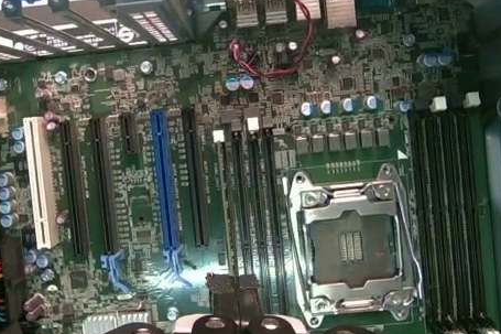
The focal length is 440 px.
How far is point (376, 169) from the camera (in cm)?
28.3
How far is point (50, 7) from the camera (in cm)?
18.5
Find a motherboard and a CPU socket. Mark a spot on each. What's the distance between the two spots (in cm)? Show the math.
Motherboard: pixel (163, 169), depth ≈ 28.3 cm
CPU socket: pixel (357, 265), depth ≈ 28.3 cm
Gap across the image ≈ 14.2 cm
Depth gap = 28.3 − 28.3 = 0.0 cm
Total distance = √(gap across the image² + depth gap²) = √(14.2² + 0.0²) = 14.2 cm
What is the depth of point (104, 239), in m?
0.29
